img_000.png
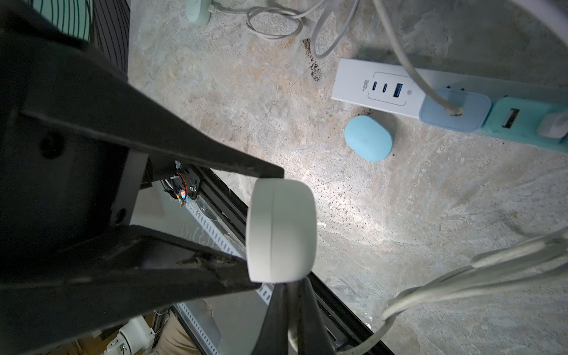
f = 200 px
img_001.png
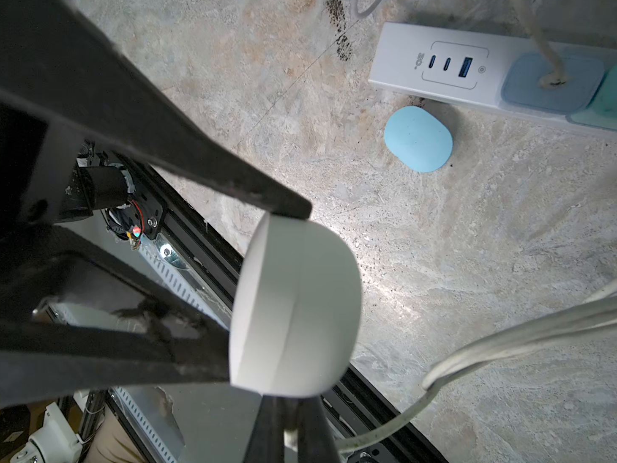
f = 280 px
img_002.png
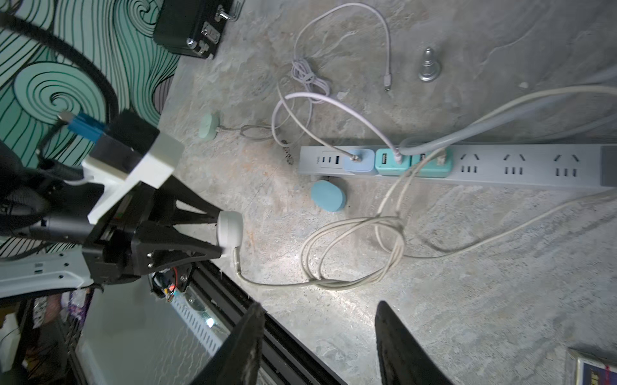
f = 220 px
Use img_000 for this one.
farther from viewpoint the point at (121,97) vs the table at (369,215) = table at (369,215)
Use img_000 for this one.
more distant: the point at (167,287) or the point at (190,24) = point at (190,24)
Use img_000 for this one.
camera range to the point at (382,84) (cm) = 21.3
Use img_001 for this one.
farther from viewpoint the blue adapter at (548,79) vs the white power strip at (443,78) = white power strip
